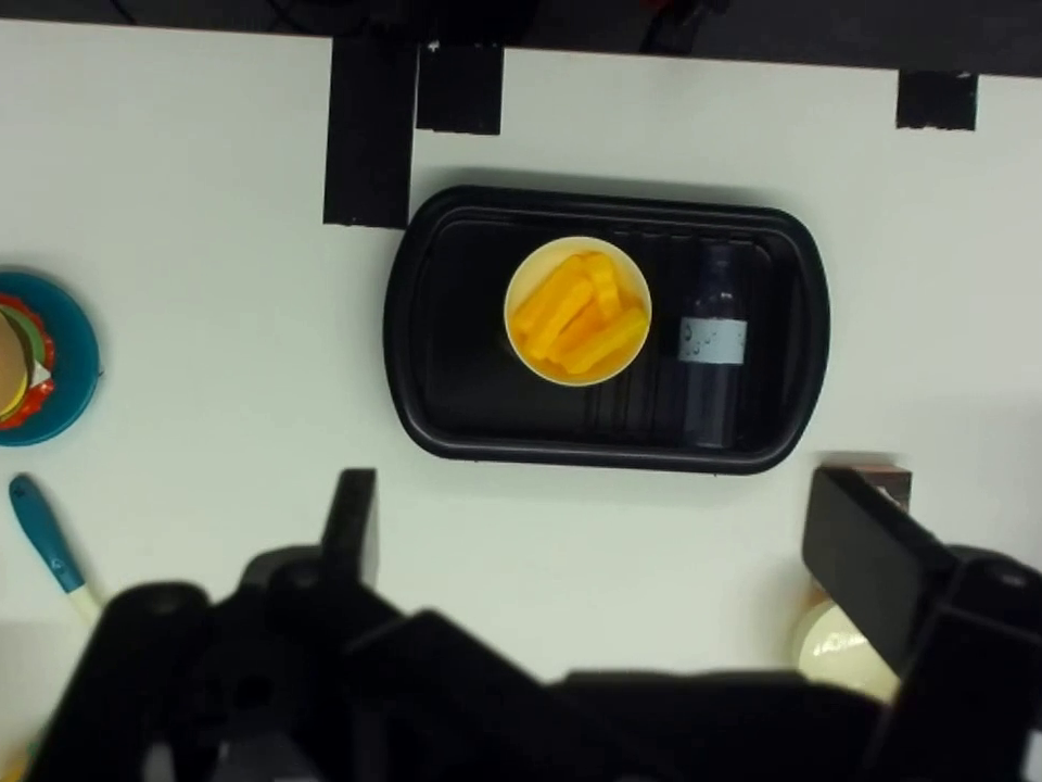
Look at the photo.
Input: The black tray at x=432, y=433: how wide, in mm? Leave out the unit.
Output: 154
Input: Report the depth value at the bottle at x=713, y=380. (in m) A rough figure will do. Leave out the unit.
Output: 0.48
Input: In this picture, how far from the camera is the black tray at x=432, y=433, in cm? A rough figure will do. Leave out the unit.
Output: 46
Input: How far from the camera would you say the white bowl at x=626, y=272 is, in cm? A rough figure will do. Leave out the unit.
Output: 45
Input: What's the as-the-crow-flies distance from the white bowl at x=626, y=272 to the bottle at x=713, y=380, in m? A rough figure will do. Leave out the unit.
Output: 0.09
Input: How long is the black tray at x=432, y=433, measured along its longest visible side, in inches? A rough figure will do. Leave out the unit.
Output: 10
